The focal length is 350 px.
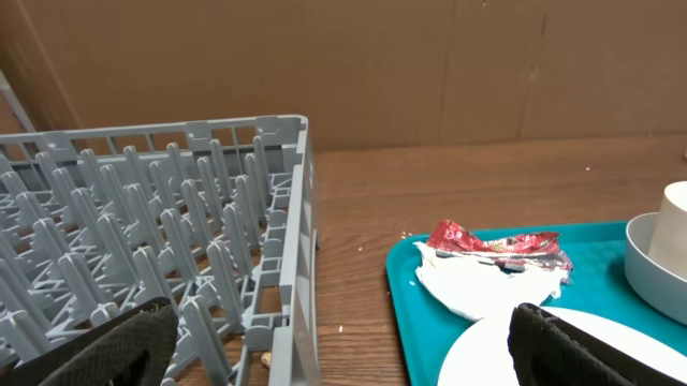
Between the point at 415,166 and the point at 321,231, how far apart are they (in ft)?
0.700

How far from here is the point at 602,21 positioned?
0.527 metres

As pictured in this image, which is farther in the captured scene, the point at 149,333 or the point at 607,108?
the point at 607,108

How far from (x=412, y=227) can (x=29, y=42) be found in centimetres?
63.7

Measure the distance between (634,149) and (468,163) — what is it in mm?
280

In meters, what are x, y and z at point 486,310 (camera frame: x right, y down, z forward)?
(0.112, 0.092, 0.274)

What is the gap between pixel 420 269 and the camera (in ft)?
1.092

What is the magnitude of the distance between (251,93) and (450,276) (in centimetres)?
43.3

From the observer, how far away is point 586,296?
307 mm

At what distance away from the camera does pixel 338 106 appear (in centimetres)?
58.5

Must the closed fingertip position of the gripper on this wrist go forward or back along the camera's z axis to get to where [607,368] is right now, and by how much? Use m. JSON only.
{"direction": "back", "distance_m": 0.033}

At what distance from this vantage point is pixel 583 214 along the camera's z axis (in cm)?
41.8

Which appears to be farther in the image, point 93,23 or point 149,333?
point 93,23

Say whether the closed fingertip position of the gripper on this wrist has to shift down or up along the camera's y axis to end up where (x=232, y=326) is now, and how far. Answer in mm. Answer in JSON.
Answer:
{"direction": "down", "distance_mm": 71}

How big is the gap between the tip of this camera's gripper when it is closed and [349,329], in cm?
21.6

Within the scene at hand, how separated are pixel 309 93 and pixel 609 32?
0.477 meters

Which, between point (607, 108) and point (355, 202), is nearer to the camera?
point (355, 202)

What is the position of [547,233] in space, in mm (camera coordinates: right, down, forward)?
(209, 41, 356)

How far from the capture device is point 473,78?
1.855 ft

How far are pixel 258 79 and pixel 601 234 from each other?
51.1cm

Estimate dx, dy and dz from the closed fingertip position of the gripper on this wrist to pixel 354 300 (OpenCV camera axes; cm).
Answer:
(1.0, 6.5, 22.6)

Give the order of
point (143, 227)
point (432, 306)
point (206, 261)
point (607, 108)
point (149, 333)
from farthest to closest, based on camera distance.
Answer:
point (607, 108) > point (206, 261) > point (143, 227) > point (432, 306) > point (149, 333)

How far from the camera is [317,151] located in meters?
0.626

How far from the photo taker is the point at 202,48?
0.536 m

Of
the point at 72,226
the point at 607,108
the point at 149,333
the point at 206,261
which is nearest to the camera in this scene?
the point at 149,333

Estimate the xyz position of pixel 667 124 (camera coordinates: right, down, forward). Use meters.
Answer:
(0.578, -0.124, 0.618)

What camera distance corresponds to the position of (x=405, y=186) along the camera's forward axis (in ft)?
1.655
